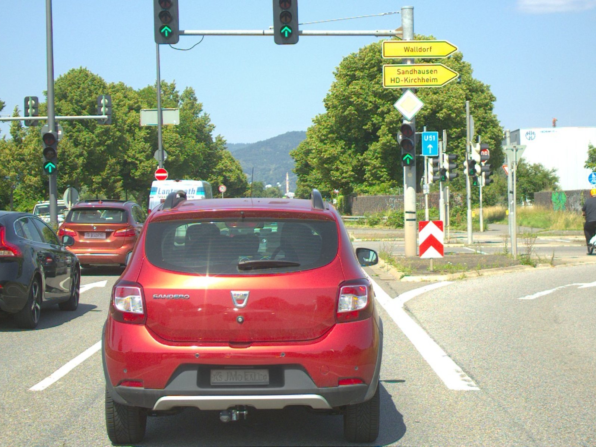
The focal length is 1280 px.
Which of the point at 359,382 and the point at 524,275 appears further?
the point at 524,275

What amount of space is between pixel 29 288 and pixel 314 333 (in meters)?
8.12

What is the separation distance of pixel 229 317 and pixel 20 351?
6467mm

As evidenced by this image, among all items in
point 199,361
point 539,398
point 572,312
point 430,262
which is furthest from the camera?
point 430,262

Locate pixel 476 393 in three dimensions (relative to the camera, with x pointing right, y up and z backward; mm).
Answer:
(1439, -1359, -10294)

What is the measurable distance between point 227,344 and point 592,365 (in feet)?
18.6

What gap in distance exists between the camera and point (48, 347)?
13.5 meters

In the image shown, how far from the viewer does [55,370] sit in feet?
37.8

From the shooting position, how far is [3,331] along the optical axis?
49.5 ft

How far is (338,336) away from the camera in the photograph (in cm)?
734

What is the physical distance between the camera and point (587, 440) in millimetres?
8248

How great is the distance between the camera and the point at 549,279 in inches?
983

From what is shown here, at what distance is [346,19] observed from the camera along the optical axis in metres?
33.9

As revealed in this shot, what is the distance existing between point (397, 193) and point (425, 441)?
233ft

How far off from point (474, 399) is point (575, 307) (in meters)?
9.11

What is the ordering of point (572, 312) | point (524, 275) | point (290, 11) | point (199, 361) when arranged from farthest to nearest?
point (290, 11)
point (524, 275)
point (572, 312)
point (199, 361)

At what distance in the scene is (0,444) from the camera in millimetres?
8181

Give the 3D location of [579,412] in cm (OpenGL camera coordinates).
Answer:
(205, -137, -930)

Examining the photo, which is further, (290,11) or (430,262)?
(290,11)

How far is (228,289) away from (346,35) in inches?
1064

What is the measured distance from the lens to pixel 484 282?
78.7 ft

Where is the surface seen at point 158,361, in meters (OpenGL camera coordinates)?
(-0.79, -0.79, -7.29)

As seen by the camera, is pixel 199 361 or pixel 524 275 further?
pixel 524 275
